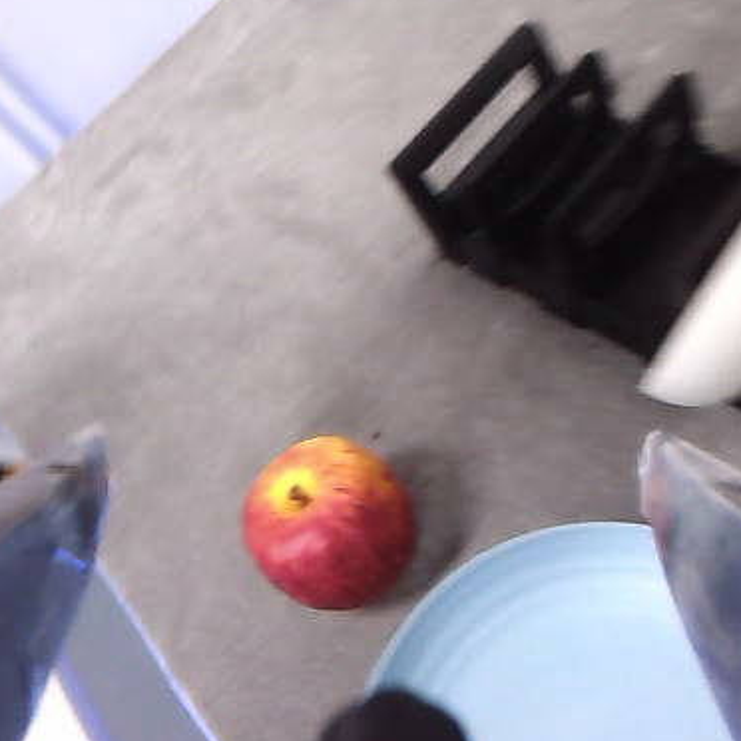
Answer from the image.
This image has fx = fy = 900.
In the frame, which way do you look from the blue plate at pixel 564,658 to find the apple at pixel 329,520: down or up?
up
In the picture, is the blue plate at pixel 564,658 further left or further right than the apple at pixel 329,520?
right
